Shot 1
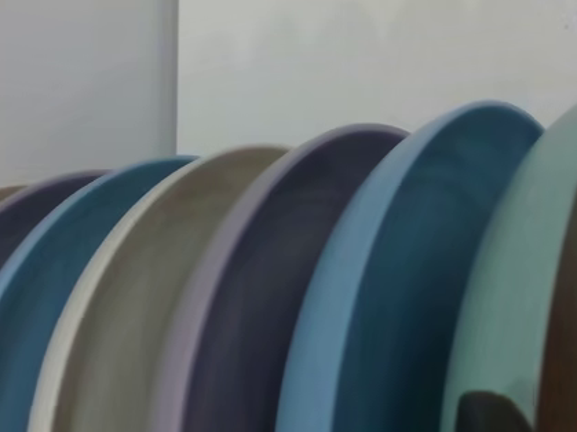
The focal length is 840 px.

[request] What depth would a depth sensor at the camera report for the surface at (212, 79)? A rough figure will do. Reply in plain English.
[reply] About 444 mm.
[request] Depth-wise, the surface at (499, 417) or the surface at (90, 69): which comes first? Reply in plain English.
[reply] Pretty sure it's the surface at (499, 417).
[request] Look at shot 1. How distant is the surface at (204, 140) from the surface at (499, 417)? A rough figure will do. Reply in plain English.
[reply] ~345 mm
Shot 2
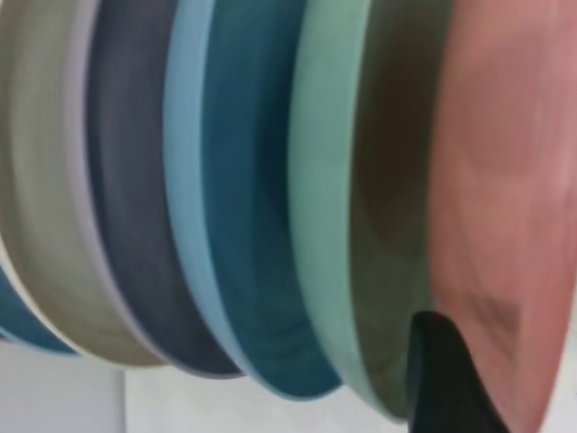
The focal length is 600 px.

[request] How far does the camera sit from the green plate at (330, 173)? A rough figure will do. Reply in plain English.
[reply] Its depth is about 128 mm.
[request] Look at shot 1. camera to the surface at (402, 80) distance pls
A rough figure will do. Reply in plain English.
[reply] Close to 386 mm.
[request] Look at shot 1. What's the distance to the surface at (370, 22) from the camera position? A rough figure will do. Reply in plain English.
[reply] Around 397 mm.
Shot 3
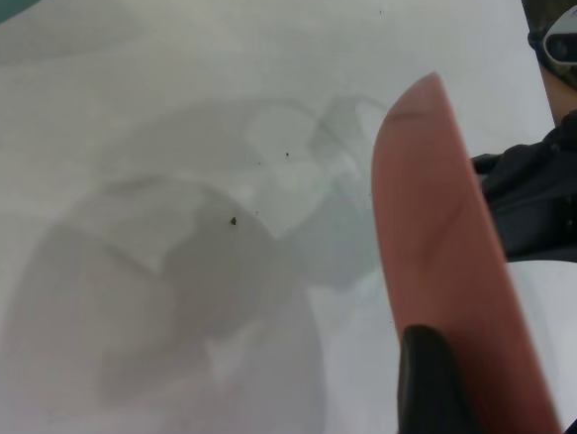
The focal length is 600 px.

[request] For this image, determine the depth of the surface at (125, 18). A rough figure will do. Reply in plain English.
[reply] I'd estimate 329 mm.
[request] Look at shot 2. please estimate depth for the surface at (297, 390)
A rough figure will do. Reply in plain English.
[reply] I'd say 190 mm.
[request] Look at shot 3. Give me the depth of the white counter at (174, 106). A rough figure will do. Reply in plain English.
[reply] About 338 mm.
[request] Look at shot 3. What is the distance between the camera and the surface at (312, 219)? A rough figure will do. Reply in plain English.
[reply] Its depth is about 394 mm.
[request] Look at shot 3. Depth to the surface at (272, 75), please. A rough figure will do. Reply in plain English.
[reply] 396 mm from the camera.
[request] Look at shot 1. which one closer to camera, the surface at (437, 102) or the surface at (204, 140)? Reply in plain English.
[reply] The surface at (437, 102).
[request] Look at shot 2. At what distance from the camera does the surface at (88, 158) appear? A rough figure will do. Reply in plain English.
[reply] 159 mm from the camera.
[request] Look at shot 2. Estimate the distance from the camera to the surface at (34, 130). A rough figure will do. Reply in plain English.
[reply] I'd say 197 mm.
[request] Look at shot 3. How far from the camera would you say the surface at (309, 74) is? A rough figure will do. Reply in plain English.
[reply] Maybe 421 mm.
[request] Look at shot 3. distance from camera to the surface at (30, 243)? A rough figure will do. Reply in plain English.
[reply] The camera is 271 mm from the surface at (30, 243).
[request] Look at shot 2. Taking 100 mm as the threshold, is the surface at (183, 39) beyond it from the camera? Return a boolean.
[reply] True
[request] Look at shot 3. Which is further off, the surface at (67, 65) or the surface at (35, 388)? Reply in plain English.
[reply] The surface at (67, 65).
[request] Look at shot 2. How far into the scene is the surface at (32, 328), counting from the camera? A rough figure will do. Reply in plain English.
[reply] About 227 mm.
